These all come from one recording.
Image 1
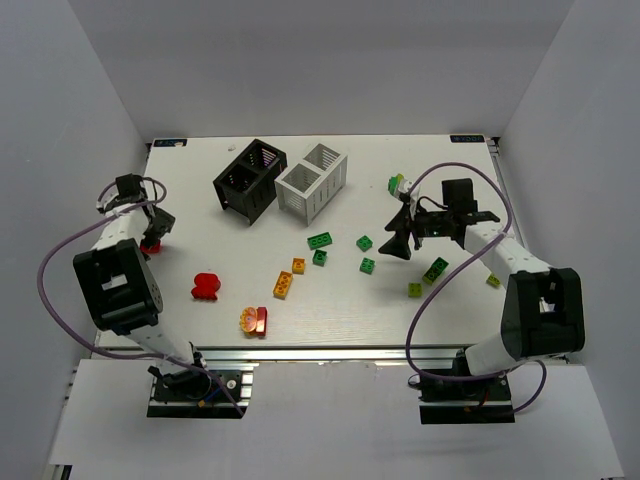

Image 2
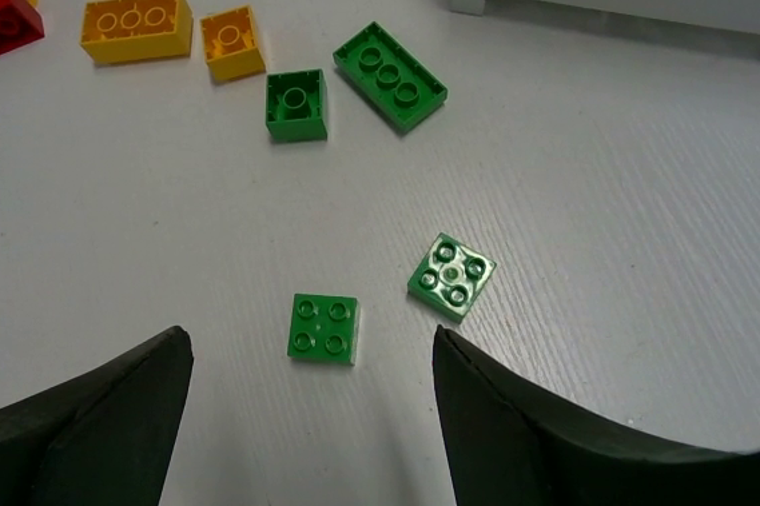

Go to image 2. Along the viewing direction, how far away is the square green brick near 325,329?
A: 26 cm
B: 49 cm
A: 26 cm
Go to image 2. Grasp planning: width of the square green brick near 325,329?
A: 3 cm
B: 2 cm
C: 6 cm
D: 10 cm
A: 3 cm
